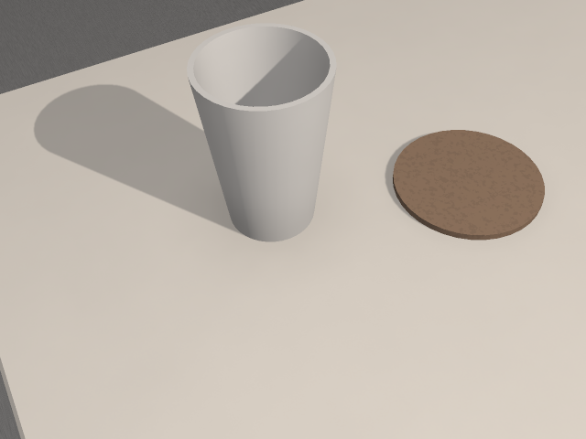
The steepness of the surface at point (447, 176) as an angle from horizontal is 0°.
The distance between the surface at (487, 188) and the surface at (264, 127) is 15.5 cm.
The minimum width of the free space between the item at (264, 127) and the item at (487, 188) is 4.8 cm.
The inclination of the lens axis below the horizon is 48°.
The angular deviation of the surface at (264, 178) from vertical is 6°.
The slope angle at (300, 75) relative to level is 84°.
